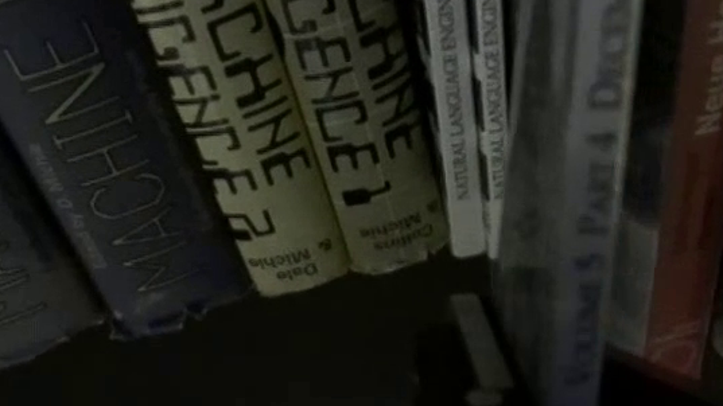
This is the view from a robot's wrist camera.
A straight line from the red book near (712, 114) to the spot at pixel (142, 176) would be 5.1 inches long.
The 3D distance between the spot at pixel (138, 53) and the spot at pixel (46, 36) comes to 0.8 inches.
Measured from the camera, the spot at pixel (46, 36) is 7.7 inches away.
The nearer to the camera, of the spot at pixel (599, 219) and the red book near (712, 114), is the spot at pixel (599, 219).
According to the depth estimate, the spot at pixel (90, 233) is 9.0 inches from the camera.
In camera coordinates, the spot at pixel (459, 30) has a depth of 8.0 inches.
